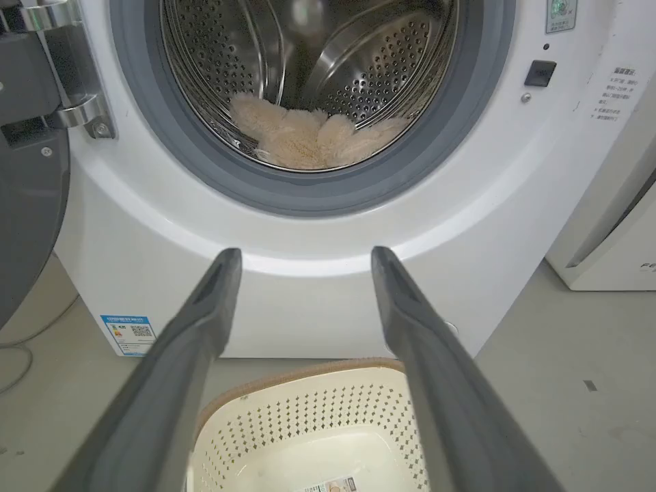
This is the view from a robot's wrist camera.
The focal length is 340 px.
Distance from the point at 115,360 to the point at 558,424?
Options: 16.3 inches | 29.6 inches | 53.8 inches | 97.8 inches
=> 29.6 inches
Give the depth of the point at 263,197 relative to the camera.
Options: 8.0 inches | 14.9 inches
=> 14.9 inches
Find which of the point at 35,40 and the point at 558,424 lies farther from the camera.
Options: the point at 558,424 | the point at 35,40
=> the point at 558,424
